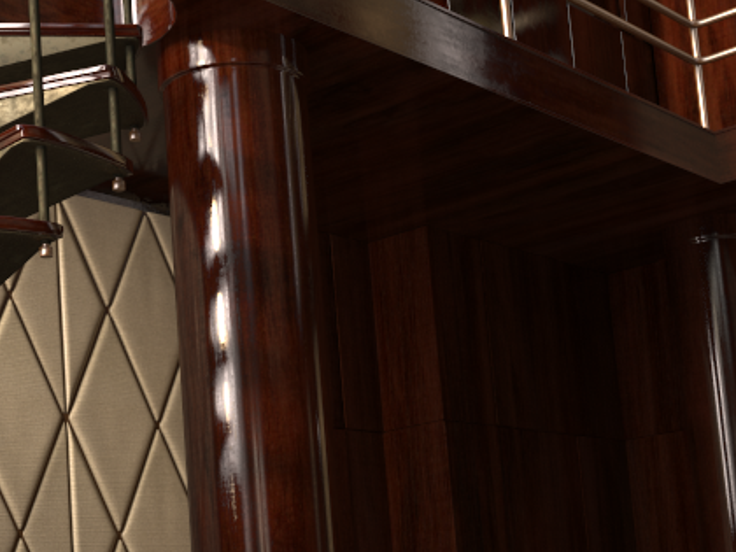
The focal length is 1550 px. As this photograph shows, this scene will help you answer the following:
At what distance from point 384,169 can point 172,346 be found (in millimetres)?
747

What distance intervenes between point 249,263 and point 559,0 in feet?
8.29

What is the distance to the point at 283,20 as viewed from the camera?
328 centimetres

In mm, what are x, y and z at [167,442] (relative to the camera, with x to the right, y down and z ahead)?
(-532, 443, 4137)

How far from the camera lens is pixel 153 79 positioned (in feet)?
11.6

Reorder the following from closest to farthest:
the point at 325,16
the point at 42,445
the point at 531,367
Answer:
the point at 325,16 < the point at 42,445 < the point at 531,367

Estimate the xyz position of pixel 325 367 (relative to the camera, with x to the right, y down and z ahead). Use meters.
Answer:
(-0.09, 0.19, 3.25)

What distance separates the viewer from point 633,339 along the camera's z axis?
18.0ft

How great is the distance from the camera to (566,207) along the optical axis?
4754mm

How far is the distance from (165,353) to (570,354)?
5.44 ft

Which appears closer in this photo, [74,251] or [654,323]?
[74,251]

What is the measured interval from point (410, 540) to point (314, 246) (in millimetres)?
1646

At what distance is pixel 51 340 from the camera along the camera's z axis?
3919mm

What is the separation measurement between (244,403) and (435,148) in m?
1.25

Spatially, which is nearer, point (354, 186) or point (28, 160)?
point (28, 160)

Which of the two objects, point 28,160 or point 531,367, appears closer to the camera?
point 28,160

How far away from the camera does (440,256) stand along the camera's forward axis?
4.84 metres

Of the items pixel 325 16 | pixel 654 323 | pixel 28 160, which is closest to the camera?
pixel 28 160

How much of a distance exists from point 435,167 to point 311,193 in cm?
100

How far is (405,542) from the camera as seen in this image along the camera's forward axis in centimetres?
470

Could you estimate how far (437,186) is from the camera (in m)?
4.45

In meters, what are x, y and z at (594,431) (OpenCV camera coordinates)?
(0.78, 0.54, 5.32)

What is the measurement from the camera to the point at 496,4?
5.05 m
